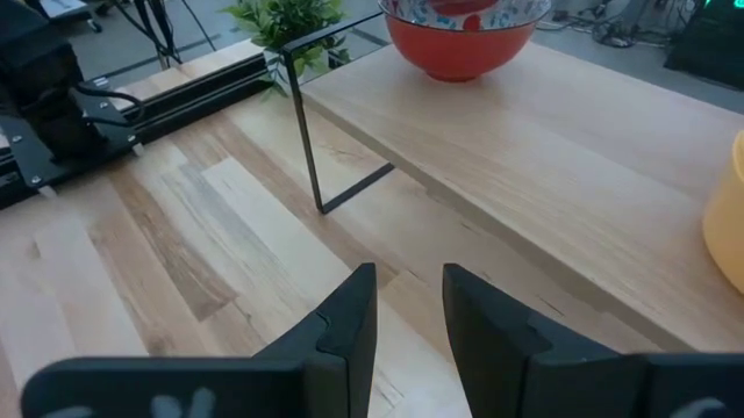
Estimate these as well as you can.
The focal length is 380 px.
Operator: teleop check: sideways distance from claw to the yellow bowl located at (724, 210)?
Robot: Around 14.4 cm right.
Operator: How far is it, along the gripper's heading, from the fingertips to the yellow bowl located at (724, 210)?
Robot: Close to 5.9 cm.
